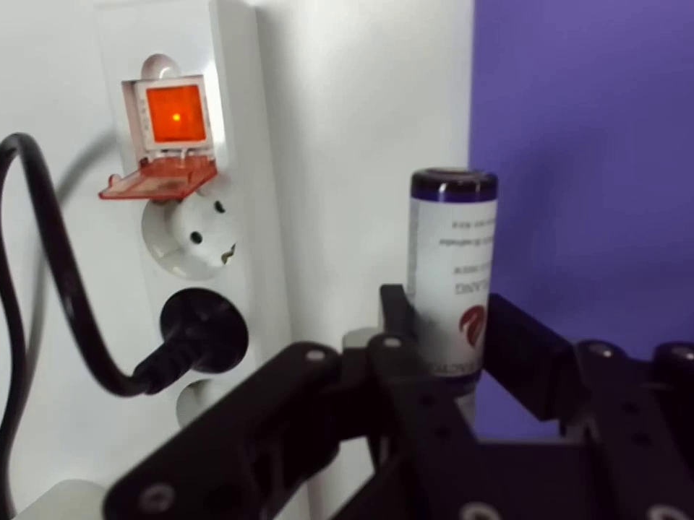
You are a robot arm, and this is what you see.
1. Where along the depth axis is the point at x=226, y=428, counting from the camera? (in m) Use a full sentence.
The z-distance from the camera to the point at x=226, y=428 is 0.095 meters.
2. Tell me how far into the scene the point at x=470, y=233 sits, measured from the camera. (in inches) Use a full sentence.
Seen from the camera, the point at x=470, y=233 lies at a depth of 5.5 inches.
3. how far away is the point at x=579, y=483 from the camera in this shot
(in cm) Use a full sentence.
From the lens, the point at x=579, y=483 is about 8.6 centimeters away.
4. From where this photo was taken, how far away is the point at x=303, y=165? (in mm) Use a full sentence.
The point at x=303, y=165 sits 234 millimeters from the camera.
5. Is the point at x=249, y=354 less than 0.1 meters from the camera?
No
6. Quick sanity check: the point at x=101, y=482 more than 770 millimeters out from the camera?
No
